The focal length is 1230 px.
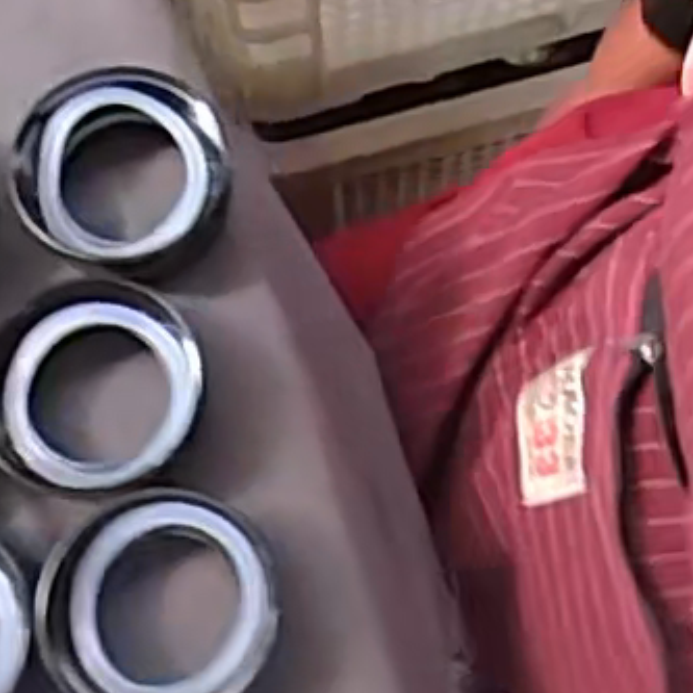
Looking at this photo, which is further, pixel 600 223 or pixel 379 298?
pixel 379 298

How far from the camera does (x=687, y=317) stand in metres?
0.307

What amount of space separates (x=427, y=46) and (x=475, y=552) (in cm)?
37.9

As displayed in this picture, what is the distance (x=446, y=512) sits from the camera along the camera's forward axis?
513 millimetres

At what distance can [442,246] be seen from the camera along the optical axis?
52.4cm

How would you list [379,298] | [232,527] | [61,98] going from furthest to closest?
[379,298]
[61,98]
[232,527]

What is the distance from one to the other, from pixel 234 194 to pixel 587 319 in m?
0.132

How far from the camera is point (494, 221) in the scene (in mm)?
502

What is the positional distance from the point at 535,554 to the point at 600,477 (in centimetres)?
5.7

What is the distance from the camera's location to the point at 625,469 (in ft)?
1.291

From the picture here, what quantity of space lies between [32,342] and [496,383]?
195 mm

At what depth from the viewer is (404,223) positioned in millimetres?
567

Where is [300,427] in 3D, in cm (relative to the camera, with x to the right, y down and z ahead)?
(-1.5, 2.6, 40.2)

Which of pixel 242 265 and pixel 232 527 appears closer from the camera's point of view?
pixel 232 527

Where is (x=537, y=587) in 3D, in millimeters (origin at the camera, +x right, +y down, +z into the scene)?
(70, 89, 446)

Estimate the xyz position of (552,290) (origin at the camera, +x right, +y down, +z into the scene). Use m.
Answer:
(0.081, -0.022, 0.477)

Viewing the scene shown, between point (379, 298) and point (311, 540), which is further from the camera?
point (379, 298)

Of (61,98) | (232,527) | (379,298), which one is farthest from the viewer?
(379,298)

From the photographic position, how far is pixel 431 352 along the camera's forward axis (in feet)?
1.662

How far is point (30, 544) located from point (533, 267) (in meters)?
0.211

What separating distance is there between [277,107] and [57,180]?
13.78 inches

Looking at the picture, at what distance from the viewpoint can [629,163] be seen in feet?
1.492

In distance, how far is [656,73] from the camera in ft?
1.875
